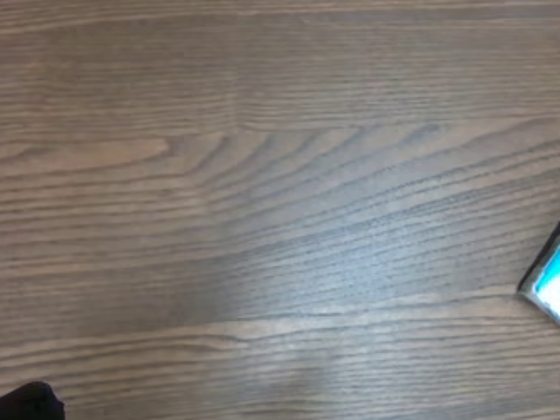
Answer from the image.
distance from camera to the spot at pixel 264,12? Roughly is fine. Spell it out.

three hundred ninety-two millimetres

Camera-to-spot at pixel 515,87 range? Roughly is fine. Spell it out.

three hundred eighty-six millimetres

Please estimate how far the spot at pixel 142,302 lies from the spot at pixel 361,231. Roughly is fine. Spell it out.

one hundred forty-five millimetres

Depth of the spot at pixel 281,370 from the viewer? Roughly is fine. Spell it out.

three hundred thirty-eight millimetres

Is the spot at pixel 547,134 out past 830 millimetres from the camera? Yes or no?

no

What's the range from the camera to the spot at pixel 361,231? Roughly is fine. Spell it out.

three hundred fifty-nine millimetres

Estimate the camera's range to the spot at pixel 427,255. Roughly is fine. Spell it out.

three hundred fifty-six millimetres

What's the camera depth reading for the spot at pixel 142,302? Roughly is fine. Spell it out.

three hundred forty-five millimetres

